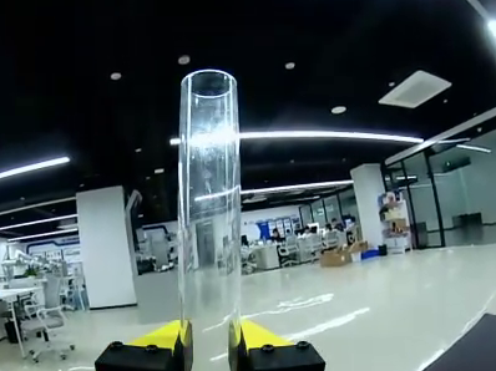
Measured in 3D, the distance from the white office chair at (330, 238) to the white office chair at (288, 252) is 110.4 cm.
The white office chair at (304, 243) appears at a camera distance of 595.2 cm.
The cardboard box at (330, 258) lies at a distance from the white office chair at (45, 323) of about 566.1 cm.
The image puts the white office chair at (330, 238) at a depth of 591.4 cm.
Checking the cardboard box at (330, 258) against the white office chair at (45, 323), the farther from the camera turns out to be the cardboard box.
